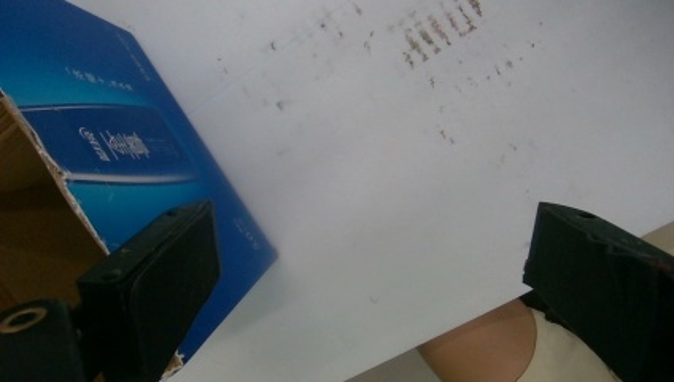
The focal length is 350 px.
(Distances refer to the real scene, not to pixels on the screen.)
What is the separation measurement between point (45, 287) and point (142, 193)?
0.320 ft

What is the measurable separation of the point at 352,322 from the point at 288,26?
0.908ft

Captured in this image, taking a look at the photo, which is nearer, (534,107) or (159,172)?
(159,172)

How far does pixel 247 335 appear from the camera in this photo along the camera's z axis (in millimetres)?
345

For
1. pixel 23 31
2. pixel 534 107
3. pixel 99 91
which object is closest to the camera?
pixel 23 31

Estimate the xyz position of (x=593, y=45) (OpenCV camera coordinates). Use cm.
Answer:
(20.7, -11.8, 27.6)

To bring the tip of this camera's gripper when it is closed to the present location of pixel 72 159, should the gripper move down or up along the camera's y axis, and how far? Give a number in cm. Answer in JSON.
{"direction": "up", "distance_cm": 2.3}

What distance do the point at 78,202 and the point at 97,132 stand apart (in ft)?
0.186

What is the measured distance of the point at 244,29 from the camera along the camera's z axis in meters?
0.301

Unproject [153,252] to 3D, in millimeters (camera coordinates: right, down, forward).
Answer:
(-37, 12, 69)

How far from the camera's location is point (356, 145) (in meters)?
0.307

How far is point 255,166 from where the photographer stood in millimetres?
319

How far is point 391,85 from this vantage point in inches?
11.66

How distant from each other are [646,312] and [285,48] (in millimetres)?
298

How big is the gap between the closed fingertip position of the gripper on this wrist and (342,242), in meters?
0.212

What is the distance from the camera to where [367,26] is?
291mm

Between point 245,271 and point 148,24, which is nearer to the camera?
point 245,271

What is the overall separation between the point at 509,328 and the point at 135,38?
46.5 centimetres

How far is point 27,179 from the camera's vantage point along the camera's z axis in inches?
9.21

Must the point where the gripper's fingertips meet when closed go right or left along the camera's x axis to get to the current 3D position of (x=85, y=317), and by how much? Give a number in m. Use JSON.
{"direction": "left", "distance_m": 0.053}

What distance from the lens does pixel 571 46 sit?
27.8cm

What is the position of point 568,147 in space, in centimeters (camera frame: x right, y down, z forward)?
(19.5, -3.7, 29.0)

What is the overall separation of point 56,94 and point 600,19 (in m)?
0.381

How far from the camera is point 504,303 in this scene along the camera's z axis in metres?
0.315

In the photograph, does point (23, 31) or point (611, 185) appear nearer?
point (23, 31)

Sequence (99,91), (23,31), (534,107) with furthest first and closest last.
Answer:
1. (534,107)
2. (99,91)
3. (23,31)

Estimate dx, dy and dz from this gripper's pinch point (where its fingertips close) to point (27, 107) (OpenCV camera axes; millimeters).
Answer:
(-158, -48, 50)
